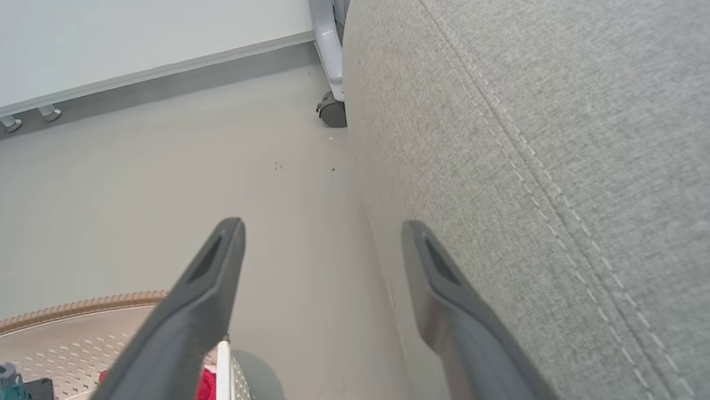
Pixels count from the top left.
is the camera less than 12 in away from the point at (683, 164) yes
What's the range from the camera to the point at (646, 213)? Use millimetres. around 136 mm
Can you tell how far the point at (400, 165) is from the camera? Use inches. around 9.4 in
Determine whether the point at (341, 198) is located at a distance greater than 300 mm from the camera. yes
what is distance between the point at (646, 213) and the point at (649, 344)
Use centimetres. around 4.1 cm
